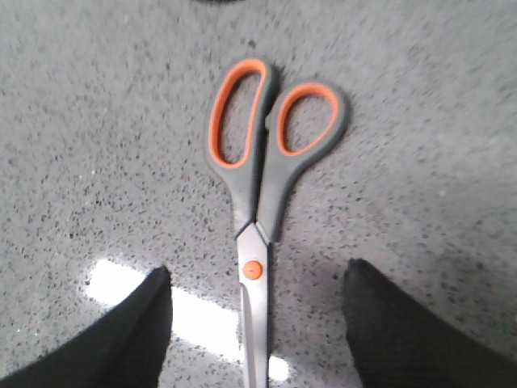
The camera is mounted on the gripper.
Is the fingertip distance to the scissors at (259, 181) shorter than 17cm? yes
